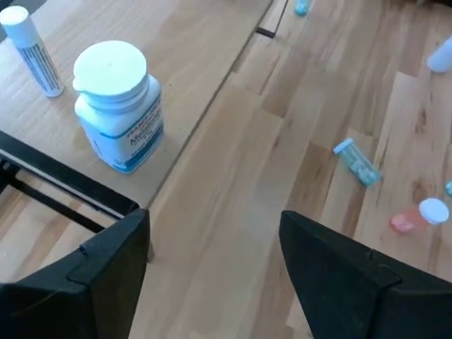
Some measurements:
To be centred horizontally in the shot, must the white-capped translucent bottle at column 347, row 150 move to the right or to the left? Answer in JSON. Answer: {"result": "left"}
In the picture, does the white bottle at column 117, row 106 sit to the left or to the right of the jaws of the gripper? Answer in JSON. Answer: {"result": "left"}
Is a rightward move of the slim vial at column 18, row 26 required to bring it in line with the stationary gripper? Answer in JSON. Answer: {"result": true}
Would carrying the white bottle at column 117, row 106 to the white-capped translucent bottle at column 347, row 150 move it farther from the camera or closer to the camera? Answer in JSON. Answer: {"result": "farther"}
With the slim vial at column 18, row 26 as the fixed target, is the white-capped translucent bottle at column 347, row 150 moved down or up in the image? Answer in JSON. Answer: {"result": "up"}
Would advancing the gripper 200mm along its pointing direction carry the fingertips beyond the point level with the slim vial at column 18, row 26? Answer in JSON. Answer: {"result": true}
